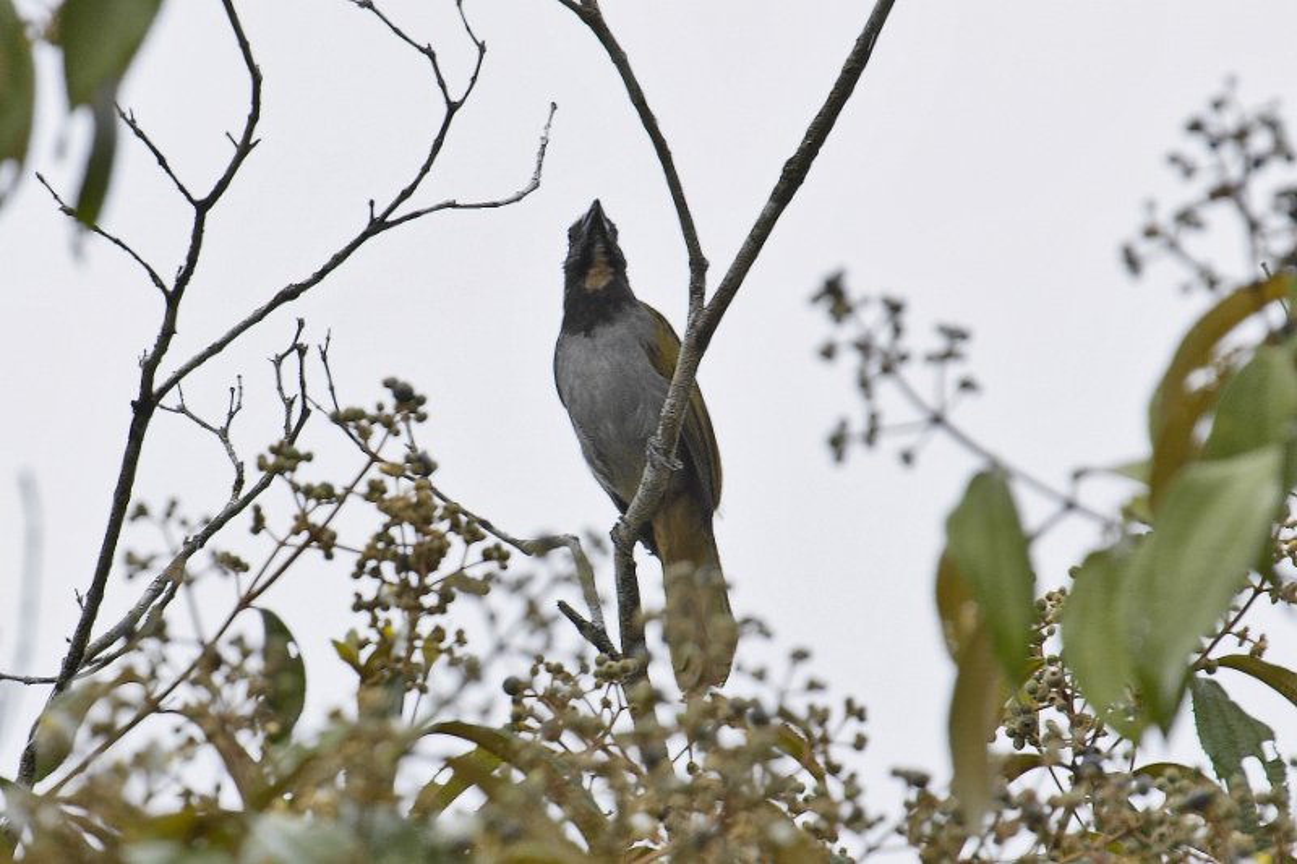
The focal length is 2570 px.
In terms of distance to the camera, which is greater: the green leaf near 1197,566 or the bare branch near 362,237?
bare branch
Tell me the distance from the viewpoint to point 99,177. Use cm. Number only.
82.2
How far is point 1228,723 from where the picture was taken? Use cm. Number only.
107.5
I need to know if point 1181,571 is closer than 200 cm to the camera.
yes
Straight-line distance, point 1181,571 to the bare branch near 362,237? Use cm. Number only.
56.8
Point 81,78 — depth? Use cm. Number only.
81.1
